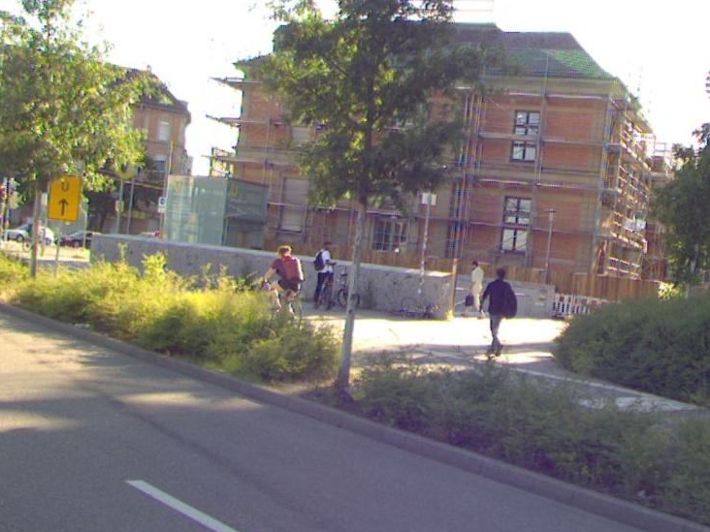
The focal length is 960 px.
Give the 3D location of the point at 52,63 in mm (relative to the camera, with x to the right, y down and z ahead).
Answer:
(-6128, -3990, 20447)

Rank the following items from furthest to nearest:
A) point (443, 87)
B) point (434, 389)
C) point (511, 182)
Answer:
point (511, 182), point (443, 87), point (434, 389)

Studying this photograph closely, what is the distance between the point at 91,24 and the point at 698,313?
13592 mm

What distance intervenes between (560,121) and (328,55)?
3577 cm

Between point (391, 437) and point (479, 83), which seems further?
point (479, 83)

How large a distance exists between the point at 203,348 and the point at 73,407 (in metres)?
3.86

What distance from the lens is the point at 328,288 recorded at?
26355 millimetres

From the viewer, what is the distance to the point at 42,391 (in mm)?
9805

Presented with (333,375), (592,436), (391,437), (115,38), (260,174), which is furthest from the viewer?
(260,174)

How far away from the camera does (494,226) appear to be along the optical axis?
45.2 meters

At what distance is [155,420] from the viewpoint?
29.3 feet

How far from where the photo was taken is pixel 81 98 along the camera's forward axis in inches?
804

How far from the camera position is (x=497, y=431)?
8.59 meters

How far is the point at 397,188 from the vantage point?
11.9 metres

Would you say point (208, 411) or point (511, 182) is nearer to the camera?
point (208, 411)

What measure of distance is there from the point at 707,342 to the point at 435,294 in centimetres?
1395

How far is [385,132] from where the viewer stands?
36.0ft

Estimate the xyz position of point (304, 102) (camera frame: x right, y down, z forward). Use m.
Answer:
(-0.57, -1.85, 11.39)

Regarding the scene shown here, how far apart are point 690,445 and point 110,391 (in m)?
6.00

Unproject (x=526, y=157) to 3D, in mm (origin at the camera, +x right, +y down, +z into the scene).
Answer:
(9231, -5611, 50739)

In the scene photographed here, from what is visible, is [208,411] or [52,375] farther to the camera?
[52,375]

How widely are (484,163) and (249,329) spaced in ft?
112

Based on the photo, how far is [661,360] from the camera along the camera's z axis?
13.9 meters
